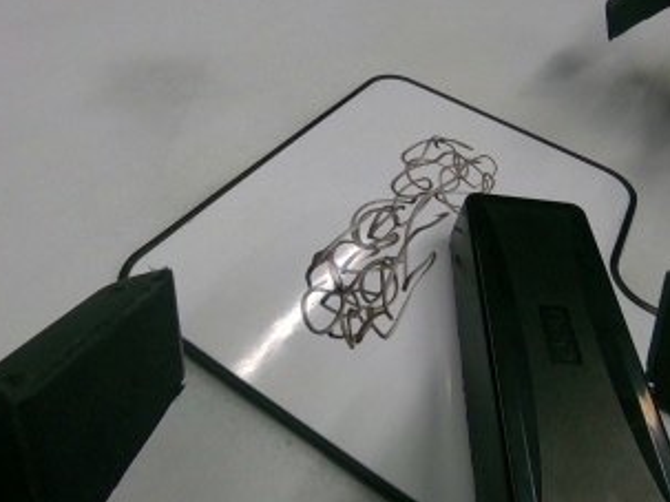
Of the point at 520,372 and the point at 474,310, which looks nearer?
the point at 520,372

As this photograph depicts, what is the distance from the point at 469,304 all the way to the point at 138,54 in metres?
0.243

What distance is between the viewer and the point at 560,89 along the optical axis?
0.304m

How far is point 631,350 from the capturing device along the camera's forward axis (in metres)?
0.140

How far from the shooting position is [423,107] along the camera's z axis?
0.879 ft

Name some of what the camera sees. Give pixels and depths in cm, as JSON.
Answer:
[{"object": "eraser", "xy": [556, 352], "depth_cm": 13.7}, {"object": "scribble", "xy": [388, 244], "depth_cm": 19.8}]

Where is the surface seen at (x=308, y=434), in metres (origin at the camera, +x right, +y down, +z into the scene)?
(-0.008, 0.056, 0.147)

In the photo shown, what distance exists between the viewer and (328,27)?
330 mm

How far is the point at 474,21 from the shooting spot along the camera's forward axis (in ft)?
1.182

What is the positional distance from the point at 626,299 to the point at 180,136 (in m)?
0.217

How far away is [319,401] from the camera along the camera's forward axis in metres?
0.153

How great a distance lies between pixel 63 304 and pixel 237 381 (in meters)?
0.071

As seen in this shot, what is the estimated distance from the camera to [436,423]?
15.1 centimetres

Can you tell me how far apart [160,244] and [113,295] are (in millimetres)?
116

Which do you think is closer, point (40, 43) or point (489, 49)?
point (40, 43)

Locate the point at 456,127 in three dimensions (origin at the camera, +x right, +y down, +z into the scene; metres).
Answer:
(0.067, -0.068, 0.257)

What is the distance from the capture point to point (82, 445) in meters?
0.065

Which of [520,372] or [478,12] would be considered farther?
[478,12]
